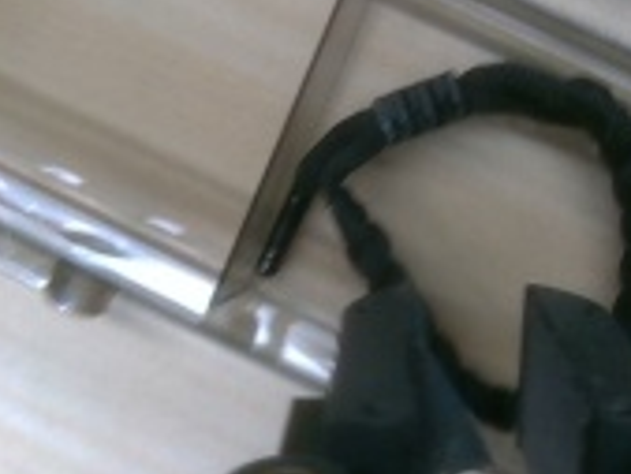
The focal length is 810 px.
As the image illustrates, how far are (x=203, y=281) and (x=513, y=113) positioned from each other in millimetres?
65

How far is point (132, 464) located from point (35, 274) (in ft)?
0.139

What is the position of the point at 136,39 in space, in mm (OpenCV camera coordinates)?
(-32, -36, 156)

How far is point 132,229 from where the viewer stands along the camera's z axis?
6.24 inches

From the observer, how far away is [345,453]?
2.94 inches

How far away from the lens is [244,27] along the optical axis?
5.98 inches

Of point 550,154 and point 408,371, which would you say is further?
point 550,154

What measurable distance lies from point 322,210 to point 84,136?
4.8cm

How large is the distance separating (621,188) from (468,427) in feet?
0.159

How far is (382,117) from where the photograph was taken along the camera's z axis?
143 mm

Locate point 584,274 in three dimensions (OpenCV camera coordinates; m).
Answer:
(0.048, 0.007, 0.142)

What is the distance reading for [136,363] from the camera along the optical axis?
0.160 metres

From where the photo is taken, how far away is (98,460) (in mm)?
163

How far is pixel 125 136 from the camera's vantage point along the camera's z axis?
0.517ft

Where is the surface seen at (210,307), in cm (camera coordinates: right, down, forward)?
(-1.9, 1.4, 15.6)

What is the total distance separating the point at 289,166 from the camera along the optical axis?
15.1cm

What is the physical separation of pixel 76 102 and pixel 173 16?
0.025 meters

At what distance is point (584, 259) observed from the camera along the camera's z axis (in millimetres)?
142

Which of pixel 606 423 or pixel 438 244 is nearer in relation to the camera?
pixel 606 423

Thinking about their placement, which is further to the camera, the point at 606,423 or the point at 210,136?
the point at 210,136
